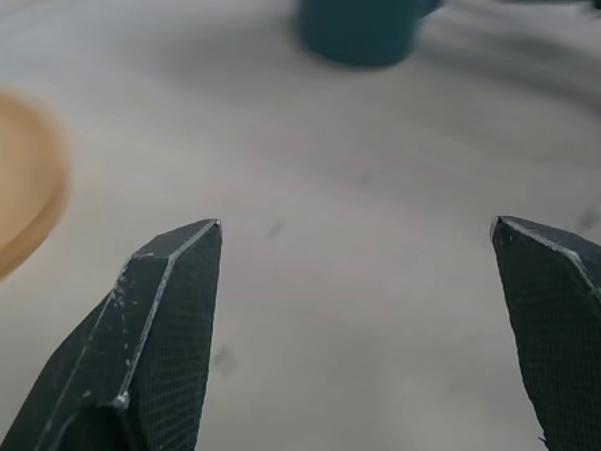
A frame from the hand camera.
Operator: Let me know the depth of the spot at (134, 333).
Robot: It's about 6.5 cm away.
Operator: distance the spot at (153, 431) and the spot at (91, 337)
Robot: It comes to 1.4 cm.
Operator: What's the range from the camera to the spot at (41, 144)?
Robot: Somewhere near 20.5 cm.
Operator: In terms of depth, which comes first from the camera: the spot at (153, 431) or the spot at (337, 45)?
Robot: the spot at (153, 431)
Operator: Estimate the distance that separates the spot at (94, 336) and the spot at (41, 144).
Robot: Straight line: 16.3 cm.
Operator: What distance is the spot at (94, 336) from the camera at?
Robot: Roughly 6.6 cm.
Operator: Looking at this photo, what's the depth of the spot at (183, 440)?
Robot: Approximately 7.6 cm.
